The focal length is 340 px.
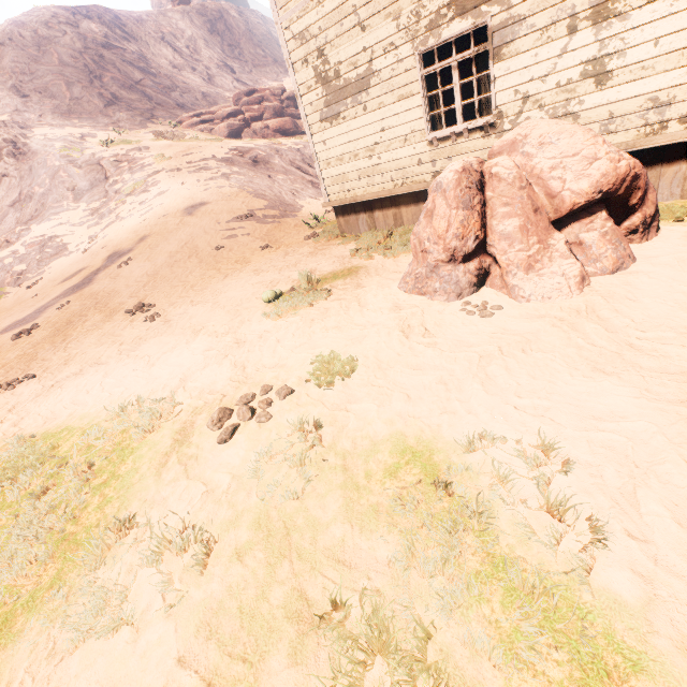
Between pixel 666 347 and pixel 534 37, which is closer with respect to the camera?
pixel 666 347

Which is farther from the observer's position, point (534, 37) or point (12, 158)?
point (12, 158)

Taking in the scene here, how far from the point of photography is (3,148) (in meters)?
23.4

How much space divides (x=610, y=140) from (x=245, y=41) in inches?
2995

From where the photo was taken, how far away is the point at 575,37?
5273mm

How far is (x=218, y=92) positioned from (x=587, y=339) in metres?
55.3

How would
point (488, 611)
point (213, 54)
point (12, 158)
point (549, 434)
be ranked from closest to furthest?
point (488, 611), point (549, 434), point (12, 158), point (213, 54)

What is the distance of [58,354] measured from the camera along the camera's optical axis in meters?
7.26

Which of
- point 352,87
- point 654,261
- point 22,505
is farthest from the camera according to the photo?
point 352,87

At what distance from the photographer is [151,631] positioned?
2.03 metres

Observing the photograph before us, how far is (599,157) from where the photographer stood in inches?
165

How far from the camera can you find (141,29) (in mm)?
46188

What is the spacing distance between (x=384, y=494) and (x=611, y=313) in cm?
295

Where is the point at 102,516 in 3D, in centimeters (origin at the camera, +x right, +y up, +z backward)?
(-206, -148, -294)

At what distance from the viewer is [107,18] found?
42.9 metres

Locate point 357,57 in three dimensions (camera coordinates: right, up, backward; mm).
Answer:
(308, 6080, -7301)

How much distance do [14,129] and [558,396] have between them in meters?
37.5

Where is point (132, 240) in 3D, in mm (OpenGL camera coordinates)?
(-9043, 4395, -14727)

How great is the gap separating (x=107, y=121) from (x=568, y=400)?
1599 inches

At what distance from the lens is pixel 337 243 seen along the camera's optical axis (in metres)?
9.76

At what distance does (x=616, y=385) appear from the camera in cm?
265

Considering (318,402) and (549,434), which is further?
(318,402)

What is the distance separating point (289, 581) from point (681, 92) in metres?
7.78
